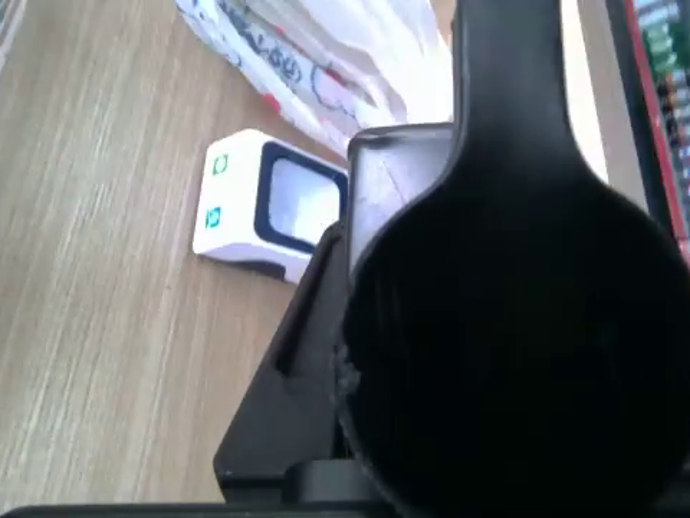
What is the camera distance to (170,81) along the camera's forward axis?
15.53 inches

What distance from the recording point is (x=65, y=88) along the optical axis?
0.333 metres

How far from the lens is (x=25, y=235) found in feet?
0.982

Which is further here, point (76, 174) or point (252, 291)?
point (252, 291)

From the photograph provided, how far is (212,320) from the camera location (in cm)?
38.1

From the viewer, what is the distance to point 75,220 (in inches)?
12.64

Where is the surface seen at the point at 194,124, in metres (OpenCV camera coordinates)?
(-0.123, -0.112, 0.404)

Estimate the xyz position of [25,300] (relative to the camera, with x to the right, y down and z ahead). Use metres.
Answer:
(-0.186, 0.024, 0.293)

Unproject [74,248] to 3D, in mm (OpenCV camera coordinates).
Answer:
(-172, -7, 317)

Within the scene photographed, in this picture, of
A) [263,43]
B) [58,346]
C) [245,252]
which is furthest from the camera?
[263,43]

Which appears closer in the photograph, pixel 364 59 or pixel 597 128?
pixel 597 128

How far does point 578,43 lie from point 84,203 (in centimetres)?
41.6

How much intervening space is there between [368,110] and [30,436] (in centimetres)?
46.0

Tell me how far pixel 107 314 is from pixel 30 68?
0.165 m

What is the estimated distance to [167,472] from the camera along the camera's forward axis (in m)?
0.333

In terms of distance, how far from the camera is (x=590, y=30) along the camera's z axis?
17.12 inches

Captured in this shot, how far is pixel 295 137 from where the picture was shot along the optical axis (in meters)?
0.485

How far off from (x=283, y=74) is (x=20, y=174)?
271mm

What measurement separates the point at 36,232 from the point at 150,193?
3.17 inches

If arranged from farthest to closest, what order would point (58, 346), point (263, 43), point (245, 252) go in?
point (263, 43)
point (245, 252)
point (58, 346)

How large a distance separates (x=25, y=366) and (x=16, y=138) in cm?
13.8

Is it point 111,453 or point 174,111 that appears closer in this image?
point 111,453

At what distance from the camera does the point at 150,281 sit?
350mm
